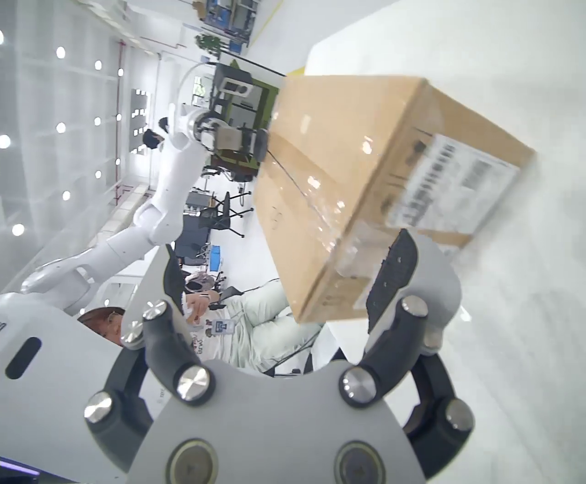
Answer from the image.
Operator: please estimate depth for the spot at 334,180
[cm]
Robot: Roughly 19.4cm.
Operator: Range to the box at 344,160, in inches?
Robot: Roughly 7.3in.
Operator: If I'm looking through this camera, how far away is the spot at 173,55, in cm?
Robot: Roughly 522.5cm.
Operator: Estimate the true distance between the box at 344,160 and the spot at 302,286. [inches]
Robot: Roughly 5.2in.
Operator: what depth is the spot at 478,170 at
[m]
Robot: Roughly 0.168m.
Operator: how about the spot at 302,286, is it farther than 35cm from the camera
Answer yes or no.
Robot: No.
